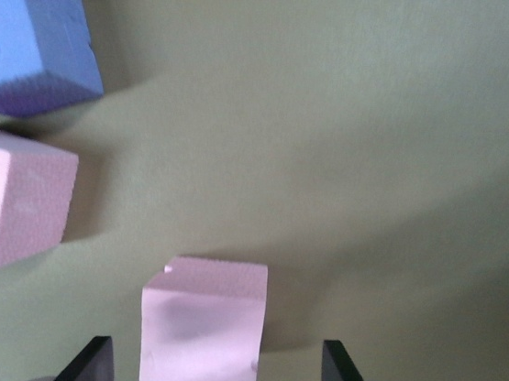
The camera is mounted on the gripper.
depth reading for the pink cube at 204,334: 16.8 centimeters
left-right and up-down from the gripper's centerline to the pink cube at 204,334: 0.7 centimeters to the left, then 0.9 centimeters up
